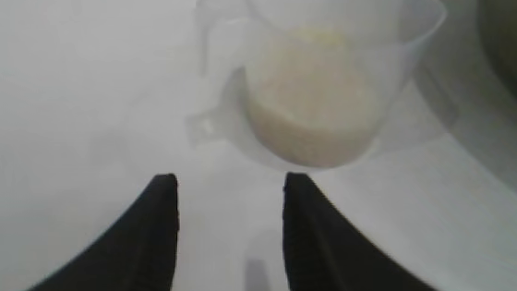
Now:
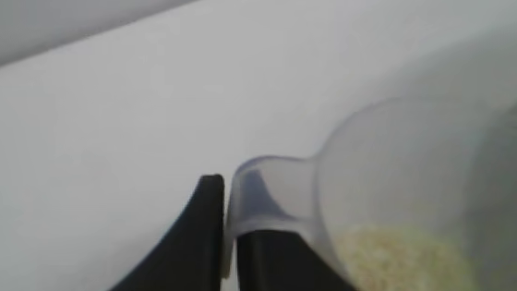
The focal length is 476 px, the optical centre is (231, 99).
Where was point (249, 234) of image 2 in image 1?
on the gripper
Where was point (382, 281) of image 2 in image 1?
[335, 33]
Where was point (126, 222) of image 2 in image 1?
out of view
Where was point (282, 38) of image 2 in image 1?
out of view
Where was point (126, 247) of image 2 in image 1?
out of view
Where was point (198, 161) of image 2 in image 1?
out of view
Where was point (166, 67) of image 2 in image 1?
out of view
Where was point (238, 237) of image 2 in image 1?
on the gripper
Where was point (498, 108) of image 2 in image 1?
out of view
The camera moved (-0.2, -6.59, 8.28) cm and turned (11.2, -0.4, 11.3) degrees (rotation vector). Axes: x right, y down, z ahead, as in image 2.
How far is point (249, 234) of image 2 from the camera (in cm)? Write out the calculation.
In image 1: it moves with the camera, so can't triangulate
Depth: about 9.0 cm
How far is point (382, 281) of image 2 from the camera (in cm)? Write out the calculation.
In image 1: (335, 33)
Lens distortion: small
With the camera's turn undone = (335, 33) rotated by (-11.2, 0.4, -11.3) degrees = (332, 107)
Shift in y = 107 - 281 = -174 px
Pixels from centre = 107 - 99 = 8 px
Depth = (focal length * move down - pixels from centre * move ahead) / shift = (476 * (-6.59) - 8 * 8.28) / (-174) = (-3136.84 - 66.24) / (-174) = -3203.08 / (-174) = 18.4 cm
